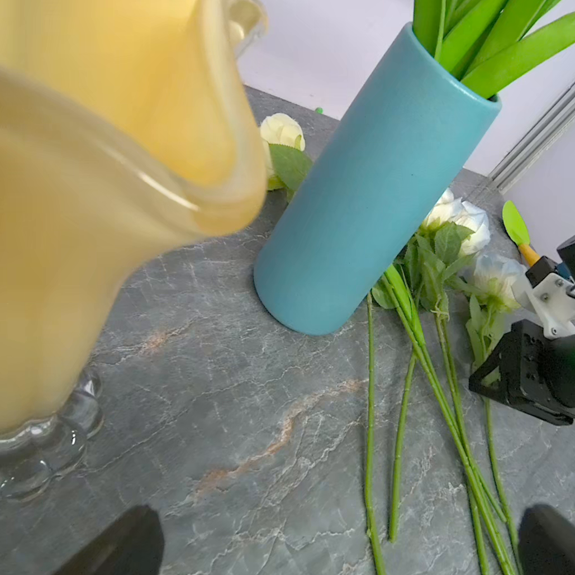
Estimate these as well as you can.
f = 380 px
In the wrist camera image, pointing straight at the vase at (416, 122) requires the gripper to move up.
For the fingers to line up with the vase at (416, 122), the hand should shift 4.5 cm right.
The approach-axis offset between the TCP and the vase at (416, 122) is 16.6 cm.
